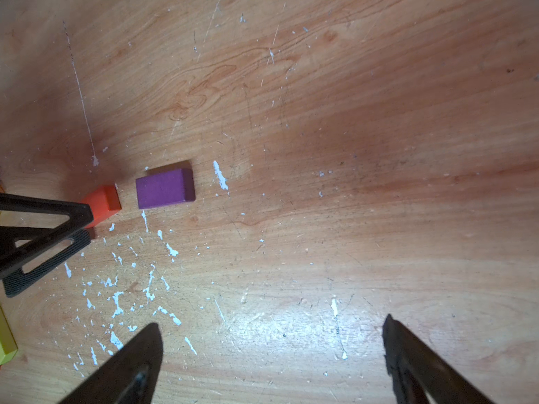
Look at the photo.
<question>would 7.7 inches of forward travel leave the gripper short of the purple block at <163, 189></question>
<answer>no</answer>
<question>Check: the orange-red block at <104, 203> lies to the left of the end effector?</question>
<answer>yes</answer>
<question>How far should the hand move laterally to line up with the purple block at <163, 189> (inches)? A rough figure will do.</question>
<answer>The left/right gap between the gripper fingers and the purple block at <163, 189> measures 4 inches to the left.</answer>
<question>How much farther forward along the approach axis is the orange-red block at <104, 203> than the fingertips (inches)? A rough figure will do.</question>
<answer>Only counting the approach direction, the orange-red block at <104, 203> is forward of the fingertip plane by 6 inches.</answer>
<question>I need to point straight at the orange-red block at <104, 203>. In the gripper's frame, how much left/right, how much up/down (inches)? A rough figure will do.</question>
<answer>In the end effector's frame, pointing the fingers straight at the orange-red block at <104, 203> calls for a shift of 7 inches to the left and 1 inch down.</answer>
